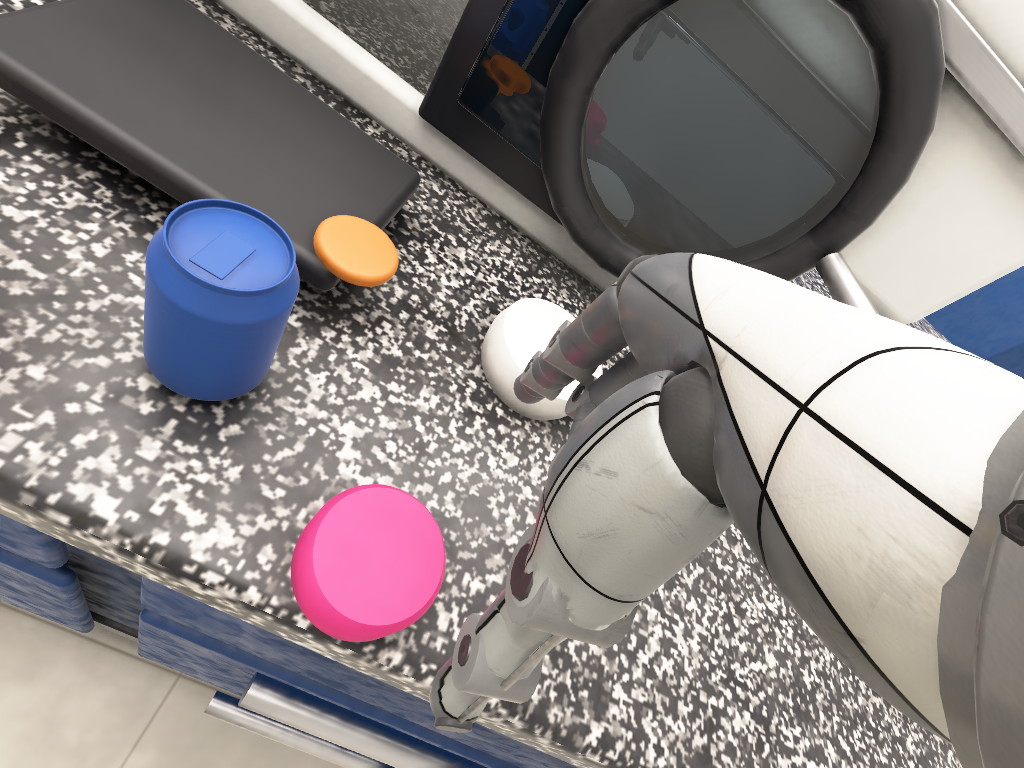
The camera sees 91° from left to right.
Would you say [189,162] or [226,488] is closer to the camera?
[226,488]

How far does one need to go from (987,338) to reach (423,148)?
1.595 metres

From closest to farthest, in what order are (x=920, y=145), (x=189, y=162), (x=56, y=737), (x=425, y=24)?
(x=189, y=162) → (x=920, y=145) → (x=425, y=24) → (x=56, y=737)

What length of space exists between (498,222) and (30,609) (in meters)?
0.852

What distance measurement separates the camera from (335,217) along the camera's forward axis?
0.313 metres

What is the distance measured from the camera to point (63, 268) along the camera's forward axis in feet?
0.880

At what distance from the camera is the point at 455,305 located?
1.356 feet

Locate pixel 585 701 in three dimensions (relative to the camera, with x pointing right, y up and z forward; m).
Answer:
(0.044, -0.192, 0.307)

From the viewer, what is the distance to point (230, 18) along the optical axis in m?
0.437

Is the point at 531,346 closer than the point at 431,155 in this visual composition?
Yes

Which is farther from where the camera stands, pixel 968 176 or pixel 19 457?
pixel 968 176

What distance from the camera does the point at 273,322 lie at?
9.04 inches

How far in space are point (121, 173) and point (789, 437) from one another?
1.298 feet

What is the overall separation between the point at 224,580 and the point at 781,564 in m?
0.256

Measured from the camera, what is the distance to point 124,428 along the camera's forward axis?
0.813 feet

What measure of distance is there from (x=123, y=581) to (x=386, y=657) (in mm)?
497

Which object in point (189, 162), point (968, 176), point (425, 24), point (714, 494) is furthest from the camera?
point (425, 24)

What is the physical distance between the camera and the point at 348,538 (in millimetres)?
252

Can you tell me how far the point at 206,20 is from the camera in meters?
0.353

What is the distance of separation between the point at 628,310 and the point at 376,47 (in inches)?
22.40

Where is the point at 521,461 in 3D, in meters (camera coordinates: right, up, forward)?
(0.007, -0.057, 0.371)

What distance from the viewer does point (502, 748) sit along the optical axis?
20.40 inches

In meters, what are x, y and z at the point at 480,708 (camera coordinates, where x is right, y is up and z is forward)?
(-0.009, -0.089, 0.140)
